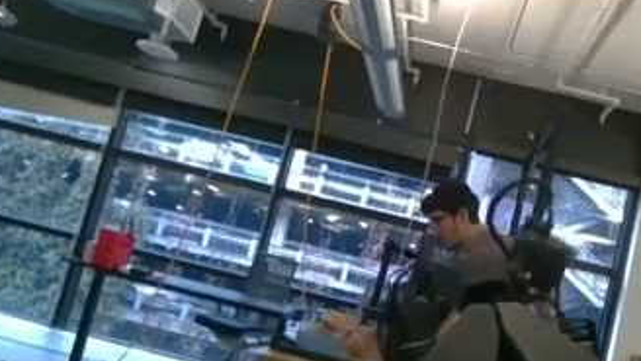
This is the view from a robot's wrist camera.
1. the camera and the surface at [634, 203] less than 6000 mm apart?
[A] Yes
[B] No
[A]
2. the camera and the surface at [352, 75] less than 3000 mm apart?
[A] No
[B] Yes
[A]
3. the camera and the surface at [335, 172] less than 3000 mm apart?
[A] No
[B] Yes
[A]
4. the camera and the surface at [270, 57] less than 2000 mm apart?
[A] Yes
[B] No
[B]
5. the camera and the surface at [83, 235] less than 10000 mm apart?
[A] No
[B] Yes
[B]
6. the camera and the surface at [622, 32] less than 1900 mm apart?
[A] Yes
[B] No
[B]
